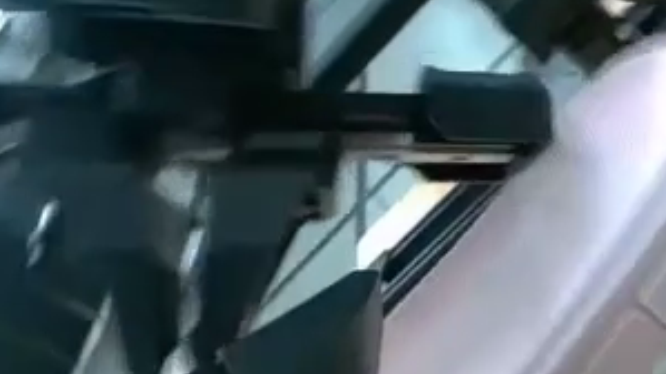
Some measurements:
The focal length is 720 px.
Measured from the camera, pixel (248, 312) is 7.3 in away.
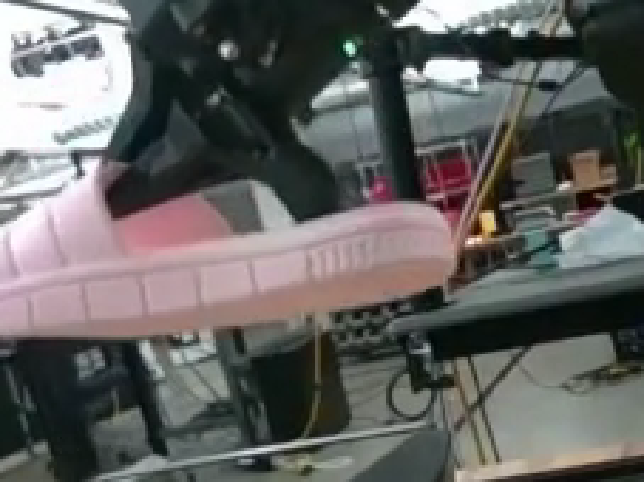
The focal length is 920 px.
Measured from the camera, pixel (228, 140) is 16.1 in away.
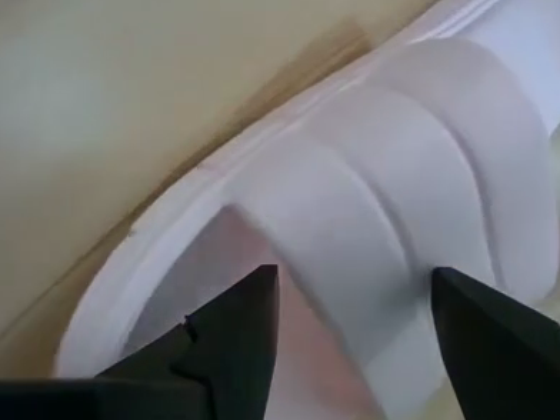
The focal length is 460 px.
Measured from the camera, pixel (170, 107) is 4.7 in away.
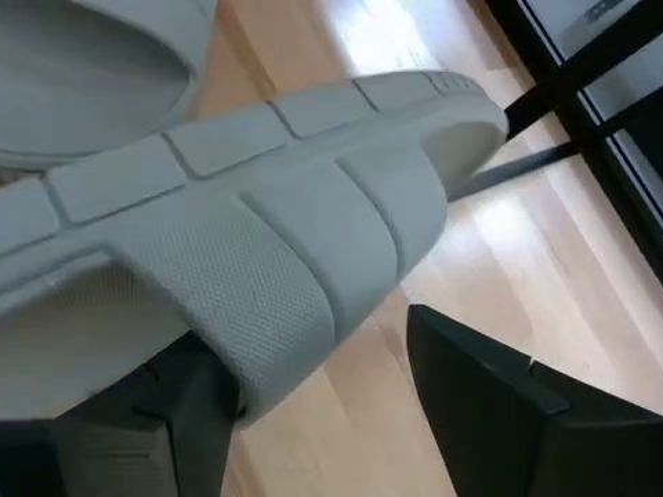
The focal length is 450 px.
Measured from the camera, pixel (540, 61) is 14.1 in away.
